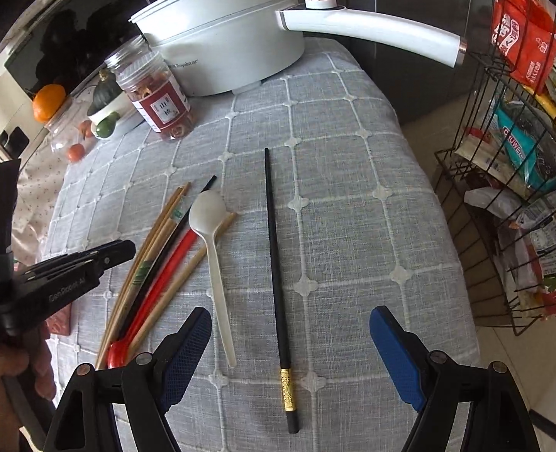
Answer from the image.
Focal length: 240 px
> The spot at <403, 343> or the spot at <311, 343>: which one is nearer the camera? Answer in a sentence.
The spot at <403, 343> is in front.
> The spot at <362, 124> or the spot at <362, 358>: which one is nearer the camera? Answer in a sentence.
The spot at <362, 358> is in front.
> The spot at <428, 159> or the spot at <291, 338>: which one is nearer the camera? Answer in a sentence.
The spot at <291, 338> is in front.
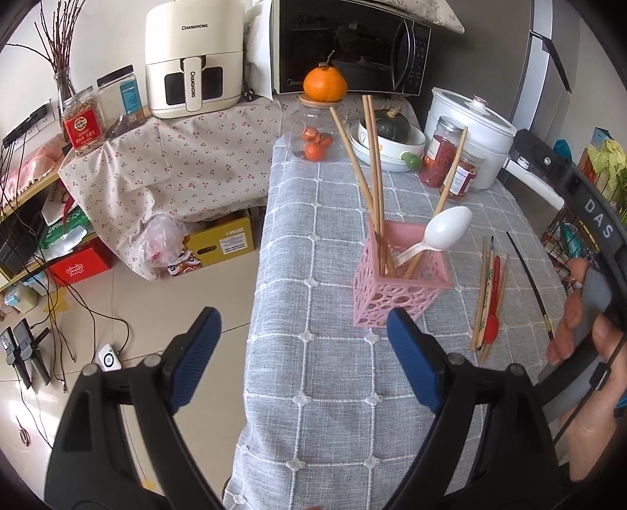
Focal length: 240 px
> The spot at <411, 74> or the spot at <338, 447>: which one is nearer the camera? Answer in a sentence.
The spot at <338, 447> is in front.
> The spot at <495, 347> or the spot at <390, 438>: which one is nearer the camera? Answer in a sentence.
The spot at <390, 438> is in front.
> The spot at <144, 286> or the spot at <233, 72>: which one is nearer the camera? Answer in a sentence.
The spot at <233, 72> is in front.
